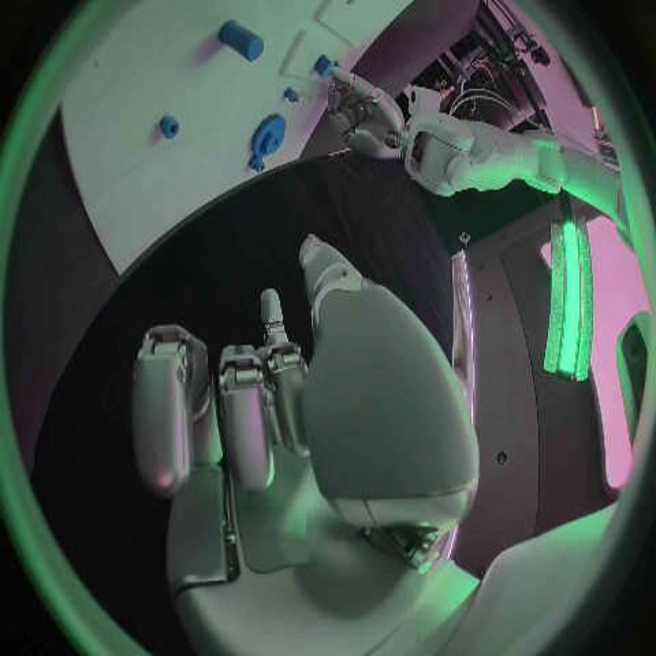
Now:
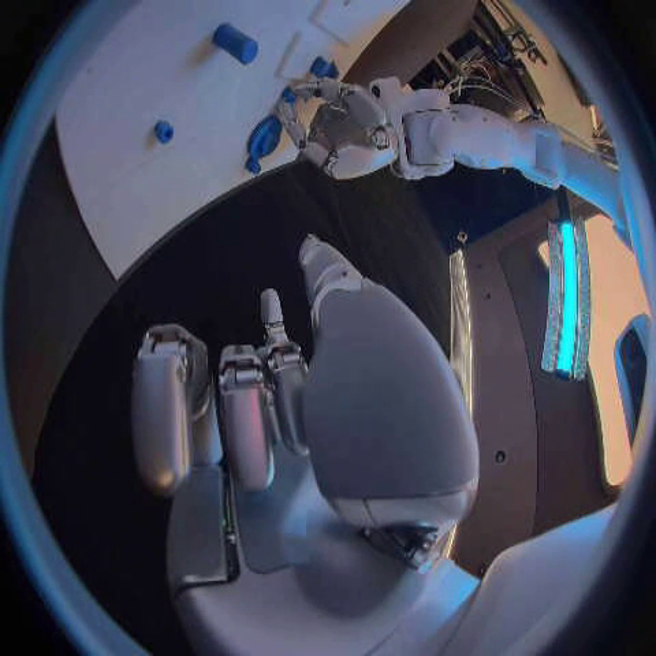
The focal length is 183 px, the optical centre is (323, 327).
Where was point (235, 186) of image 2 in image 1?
[239, 184]
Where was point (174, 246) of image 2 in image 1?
[177, 243]
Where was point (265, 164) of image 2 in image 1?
[269, 163]
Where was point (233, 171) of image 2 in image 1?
[236, 169]
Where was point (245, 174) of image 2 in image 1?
[248, 172]
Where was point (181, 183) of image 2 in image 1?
[184, 180]
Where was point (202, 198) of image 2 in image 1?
[206, 196]
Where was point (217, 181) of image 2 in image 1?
[221, 178]
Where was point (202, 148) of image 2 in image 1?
[206, 144]
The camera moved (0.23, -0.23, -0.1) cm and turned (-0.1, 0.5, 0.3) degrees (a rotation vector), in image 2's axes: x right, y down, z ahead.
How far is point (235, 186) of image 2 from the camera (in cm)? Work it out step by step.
In image 1: (239, 184)
Lens distortion: too large to triangulate
Depth by eye ≈ 25.2 cm
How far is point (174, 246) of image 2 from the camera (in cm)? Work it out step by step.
In image 1: (177, 243)
Lens distortion: too large to triangulate
Depth by eye ≈ 20.1 cm
